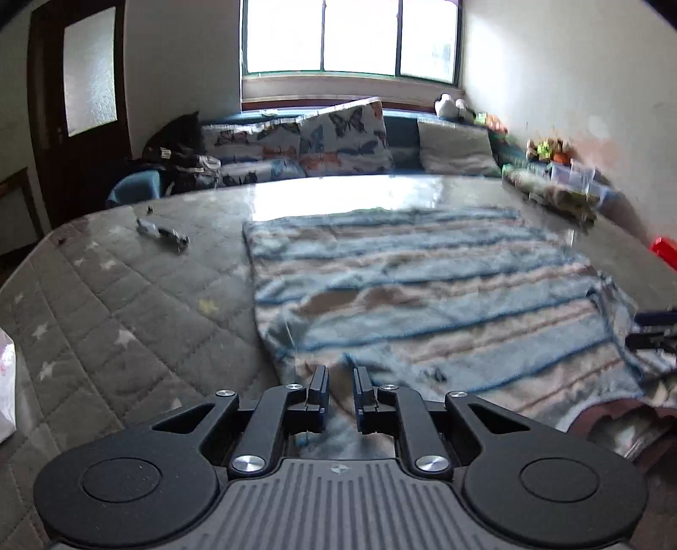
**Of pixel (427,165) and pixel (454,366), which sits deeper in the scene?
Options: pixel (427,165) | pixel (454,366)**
pixel (427,165)

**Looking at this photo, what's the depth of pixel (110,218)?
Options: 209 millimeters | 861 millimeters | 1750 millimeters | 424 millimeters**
424 millimeters

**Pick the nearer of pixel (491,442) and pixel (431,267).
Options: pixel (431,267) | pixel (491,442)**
pixel (491,442)

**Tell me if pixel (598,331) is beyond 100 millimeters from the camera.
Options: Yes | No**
Yes

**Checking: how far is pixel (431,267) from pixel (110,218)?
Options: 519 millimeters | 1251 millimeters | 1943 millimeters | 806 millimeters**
519 millimeters

